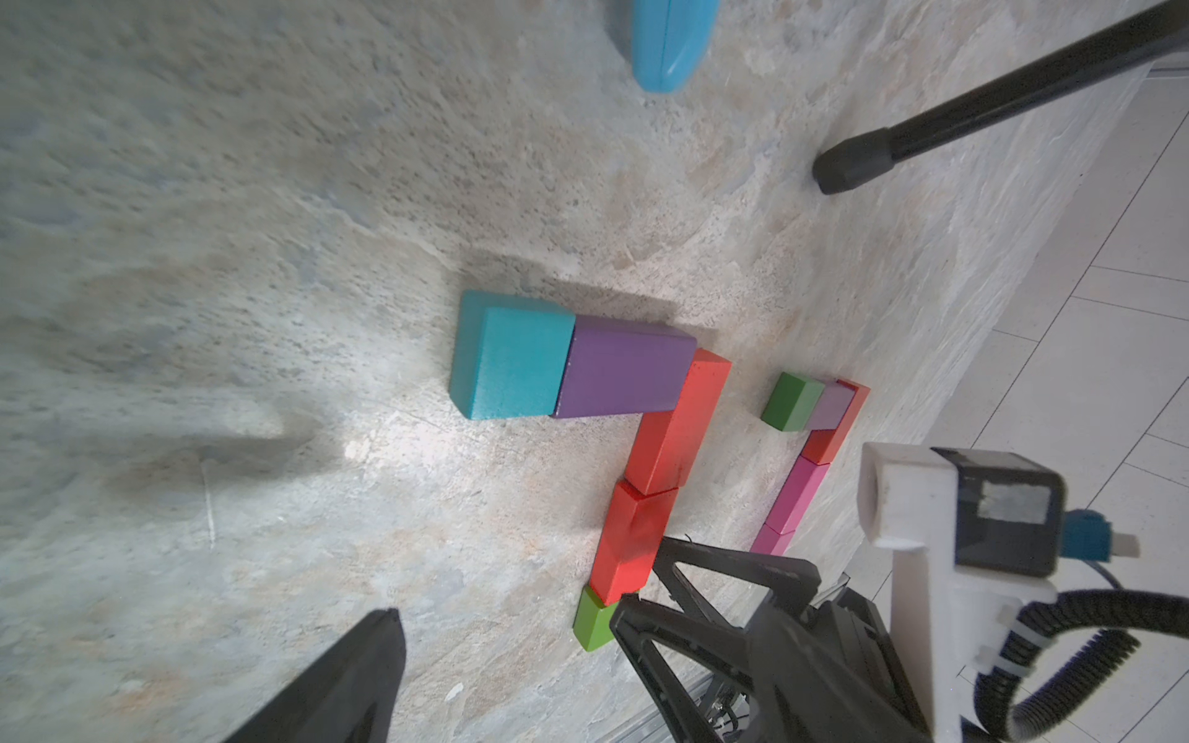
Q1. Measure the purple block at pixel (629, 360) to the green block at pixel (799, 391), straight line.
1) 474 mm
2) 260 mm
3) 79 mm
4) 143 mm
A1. 4) 143 mm

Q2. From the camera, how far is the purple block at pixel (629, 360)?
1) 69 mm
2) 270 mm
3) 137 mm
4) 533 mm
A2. 3) 137 mm

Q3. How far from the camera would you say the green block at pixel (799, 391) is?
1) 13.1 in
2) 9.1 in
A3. 2) 9.1 in

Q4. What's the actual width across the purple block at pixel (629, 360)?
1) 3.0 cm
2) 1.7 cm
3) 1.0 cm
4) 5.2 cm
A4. 1) 3.0 cm

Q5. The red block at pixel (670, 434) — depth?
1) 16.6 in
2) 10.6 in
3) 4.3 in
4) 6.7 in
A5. 4) 6.7 in

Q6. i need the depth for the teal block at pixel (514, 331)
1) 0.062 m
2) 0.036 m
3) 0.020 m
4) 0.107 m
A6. 4) 0.107 m

